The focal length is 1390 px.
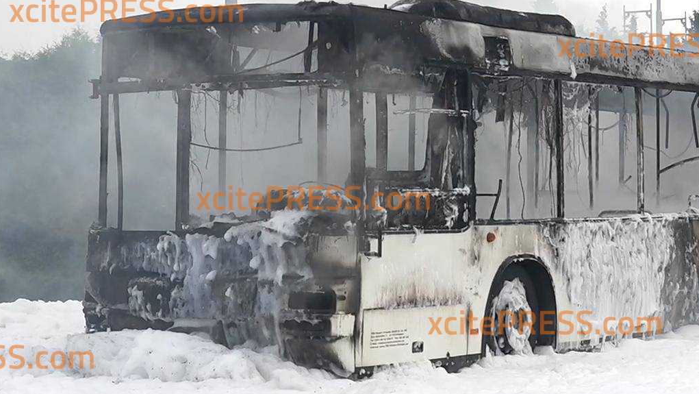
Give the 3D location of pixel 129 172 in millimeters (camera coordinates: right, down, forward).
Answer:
(-1858, -210, 11872)

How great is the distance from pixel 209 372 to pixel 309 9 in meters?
2.85

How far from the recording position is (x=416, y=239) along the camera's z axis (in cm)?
1080

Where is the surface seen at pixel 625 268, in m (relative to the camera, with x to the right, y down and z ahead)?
(2.65, 0.69, 13.24)

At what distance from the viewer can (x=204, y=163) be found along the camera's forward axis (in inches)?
453

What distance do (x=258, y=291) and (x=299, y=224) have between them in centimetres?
63

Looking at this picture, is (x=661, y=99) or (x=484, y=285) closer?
(x=484, y=285)

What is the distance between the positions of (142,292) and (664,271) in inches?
213

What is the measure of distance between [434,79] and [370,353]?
91.5 inches

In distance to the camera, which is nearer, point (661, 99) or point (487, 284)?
point (487, 284)

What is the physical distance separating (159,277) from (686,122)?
234 inches

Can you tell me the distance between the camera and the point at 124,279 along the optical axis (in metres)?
11.6

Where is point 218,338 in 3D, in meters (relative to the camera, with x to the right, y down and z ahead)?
(-1.02, 1.10, 10.98)

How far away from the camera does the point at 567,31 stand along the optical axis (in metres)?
13.0

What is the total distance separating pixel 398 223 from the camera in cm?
1070

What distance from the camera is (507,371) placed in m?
11.2

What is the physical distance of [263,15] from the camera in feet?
35.5

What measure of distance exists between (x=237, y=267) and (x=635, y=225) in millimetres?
4474

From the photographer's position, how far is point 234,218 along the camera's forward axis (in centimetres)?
1110

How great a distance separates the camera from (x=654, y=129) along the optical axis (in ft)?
44.7

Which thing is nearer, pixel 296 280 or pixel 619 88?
pixel 296 280
